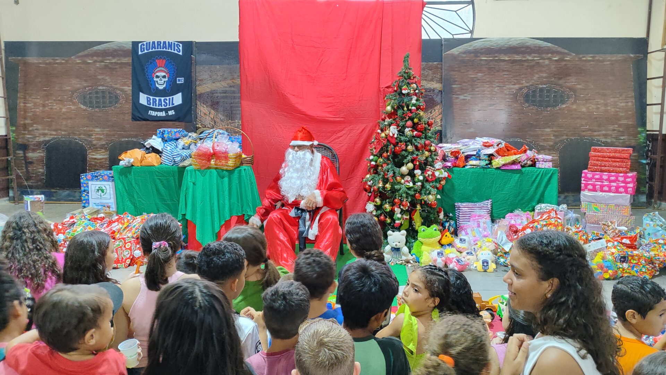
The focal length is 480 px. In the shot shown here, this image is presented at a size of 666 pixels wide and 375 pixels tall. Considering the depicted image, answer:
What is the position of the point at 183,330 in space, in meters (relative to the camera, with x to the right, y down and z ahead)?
(-0.40, 0.39, 1.29)

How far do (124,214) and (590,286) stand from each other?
5.36m

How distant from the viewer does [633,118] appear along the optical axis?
25.4 ft

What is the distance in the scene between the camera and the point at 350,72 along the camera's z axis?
5.86m

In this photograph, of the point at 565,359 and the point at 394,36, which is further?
the point at 394,36

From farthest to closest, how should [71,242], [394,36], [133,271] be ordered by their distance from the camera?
[394,36]
[133,271]
[71,242]

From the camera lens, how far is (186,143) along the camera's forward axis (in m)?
5.97

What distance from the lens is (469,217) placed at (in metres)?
5.80

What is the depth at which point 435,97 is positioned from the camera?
7.90 meters

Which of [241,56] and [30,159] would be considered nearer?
[241,56]

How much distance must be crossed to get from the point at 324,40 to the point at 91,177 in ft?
11.7

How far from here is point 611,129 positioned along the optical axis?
7781mm

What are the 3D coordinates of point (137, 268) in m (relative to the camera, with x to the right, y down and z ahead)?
(-1.21, 0.50, 2.96)

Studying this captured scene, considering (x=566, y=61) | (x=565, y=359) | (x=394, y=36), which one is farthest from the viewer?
(x=566, y=61)

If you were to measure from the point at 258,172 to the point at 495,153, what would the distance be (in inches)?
116

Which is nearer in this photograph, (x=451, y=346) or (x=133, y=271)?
(x=451, y=346)

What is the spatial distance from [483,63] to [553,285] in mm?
7072

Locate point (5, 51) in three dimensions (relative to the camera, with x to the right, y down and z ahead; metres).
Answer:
(-5.66, -2.35, 8.27)

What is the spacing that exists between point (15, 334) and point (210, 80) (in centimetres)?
679

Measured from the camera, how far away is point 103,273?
2.20m

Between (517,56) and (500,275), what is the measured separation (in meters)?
4.49

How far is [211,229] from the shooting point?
5.07m

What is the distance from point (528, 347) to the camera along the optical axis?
137 centimetres
